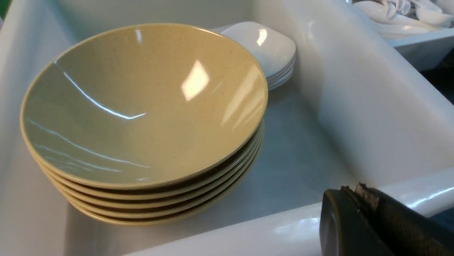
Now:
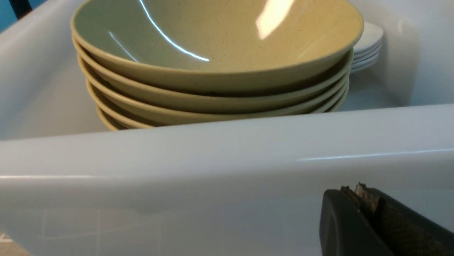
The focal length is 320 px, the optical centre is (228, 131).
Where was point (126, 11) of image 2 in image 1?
[63, 86]
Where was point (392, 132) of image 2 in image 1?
[275, 238]
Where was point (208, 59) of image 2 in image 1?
[147, 107]
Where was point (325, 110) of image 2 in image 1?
[246, 167]
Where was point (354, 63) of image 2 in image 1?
[273, 83]
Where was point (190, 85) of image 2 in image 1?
[139, 191]
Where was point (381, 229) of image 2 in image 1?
on the gripper
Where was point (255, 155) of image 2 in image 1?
out of view
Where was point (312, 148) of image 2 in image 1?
out of view
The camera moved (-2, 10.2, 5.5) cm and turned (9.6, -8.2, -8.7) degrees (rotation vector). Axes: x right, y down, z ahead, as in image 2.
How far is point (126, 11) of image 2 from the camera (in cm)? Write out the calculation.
Match in image 1: (63, 86)
Lens distortion: small
Without the rotation = (63, 86) rotated by (-9.6, 8.2, 8.7) degrees = (123, 122)
Shift in y = 122 - 11 = 111 px
Pixels from centre = 122 - 131 = -9 px
Depth = (focal length * move down - pixels from centre * move ahead) / shift = (320 * 10.2 - (-9) * 5.5) / 111 = (3264 - (-49.5)) / 111 = 3313.5 / 111 = 29.9 cm
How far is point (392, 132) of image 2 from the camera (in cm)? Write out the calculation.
Match in image 1: (275, 238)
Lens distortion: small
Without the rotation = (275, 238) rotated by (-9.6, 8.2, 8.7) degrees = (305, 316)
Shift in y = 316 - 132 = 184 px
Pixels from centre = 316 - 131 = 185 px
Depth = (focal length * move down - pixels from centre * move ahead) / shift = (320 * 10.2 - 185 * 5.5) / 184 = (3264 - 1017.5) / 184 = 2246.5 / 184 = 12.2 cm
